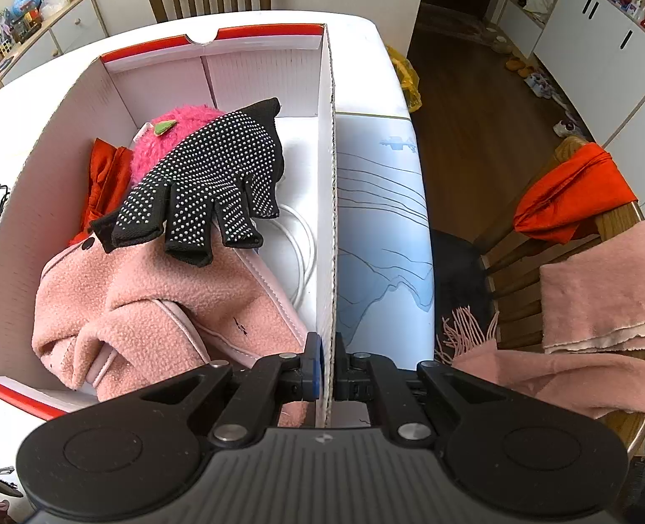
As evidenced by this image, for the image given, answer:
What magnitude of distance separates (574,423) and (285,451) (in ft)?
0.211

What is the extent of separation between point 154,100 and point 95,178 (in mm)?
99

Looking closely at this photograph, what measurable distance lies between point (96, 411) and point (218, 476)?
0.123 ft

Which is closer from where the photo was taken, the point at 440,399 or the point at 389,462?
the point at 389,462

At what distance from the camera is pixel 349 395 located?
0.290 ft

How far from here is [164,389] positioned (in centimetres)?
7.0

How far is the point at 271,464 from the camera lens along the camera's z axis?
4.8 centimetres

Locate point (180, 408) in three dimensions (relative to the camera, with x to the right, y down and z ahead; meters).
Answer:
(-0.034, 0.034, 0.062)

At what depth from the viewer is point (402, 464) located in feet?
0.156

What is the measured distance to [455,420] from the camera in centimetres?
6.0

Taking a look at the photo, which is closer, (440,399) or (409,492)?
(409,492)

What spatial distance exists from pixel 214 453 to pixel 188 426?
10 mm

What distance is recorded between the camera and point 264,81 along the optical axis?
0.243 meters

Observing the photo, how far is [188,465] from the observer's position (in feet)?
0.147

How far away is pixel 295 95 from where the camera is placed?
0.258m

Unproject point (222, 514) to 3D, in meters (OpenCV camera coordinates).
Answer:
(-0.016, 0.040, 0.036)

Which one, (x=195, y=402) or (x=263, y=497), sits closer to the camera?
(x=263, y=497)
